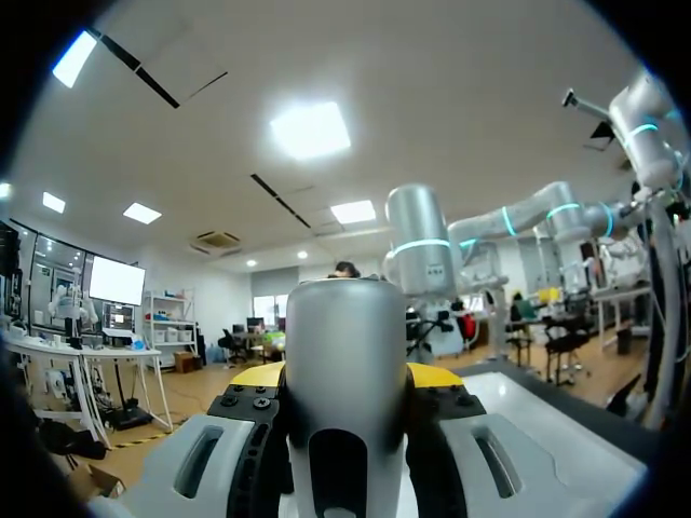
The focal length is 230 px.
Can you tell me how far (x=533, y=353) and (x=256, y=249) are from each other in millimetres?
5491

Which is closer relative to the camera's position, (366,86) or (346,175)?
(366,86)

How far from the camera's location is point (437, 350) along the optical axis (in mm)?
298

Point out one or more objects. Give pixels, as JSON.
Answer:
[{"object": "probe", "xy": [346, 368]}]

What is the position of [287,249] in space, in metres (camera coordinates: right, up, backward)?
(-1.314, 0.364, -4.622)

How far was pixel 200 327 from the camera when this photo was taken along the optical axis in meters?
4.24

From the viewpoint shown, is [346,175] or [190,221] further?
[190,221]

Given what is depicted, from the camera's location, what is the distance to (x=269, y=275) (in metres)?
5.64

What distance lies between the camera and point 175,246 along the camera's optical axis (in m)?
3.74

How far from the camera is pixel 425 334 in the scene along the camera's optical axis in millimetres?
305

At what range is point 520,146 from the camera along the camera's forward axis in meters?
1.86

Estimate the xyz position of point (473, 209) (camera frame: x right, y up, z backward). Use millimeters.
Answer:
(2149, 1011, -3529)

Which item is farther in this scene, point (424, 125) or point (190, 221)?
point (190, 221)

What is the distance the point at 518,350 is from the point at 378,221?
299.5cm

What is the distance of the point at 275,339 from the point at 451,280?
7.295ft

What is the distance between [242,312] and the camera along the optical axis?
216.63 inches

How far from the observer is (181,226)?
3046 mm

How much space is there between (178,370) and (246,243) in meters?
2.92
